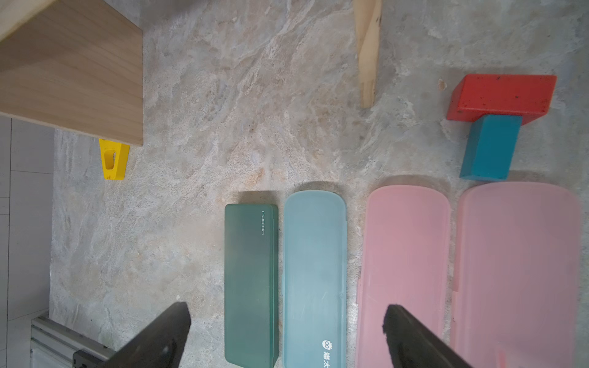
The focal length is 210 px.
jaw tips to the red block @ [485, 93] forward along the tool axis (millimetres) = 130
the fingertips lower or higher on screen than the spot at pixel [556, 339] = higher
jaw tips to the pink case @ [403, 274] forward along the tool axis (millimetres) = 99
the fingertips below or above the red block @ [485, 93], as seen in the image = below
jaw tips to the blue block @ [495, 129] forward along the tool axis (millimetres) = 118
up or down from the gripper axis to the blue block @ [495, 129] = up
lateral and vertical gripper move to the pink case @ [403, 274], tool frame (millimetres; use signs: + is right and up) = 123, -82
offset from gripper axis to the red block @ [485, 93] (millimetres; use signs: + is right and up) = 167, 80
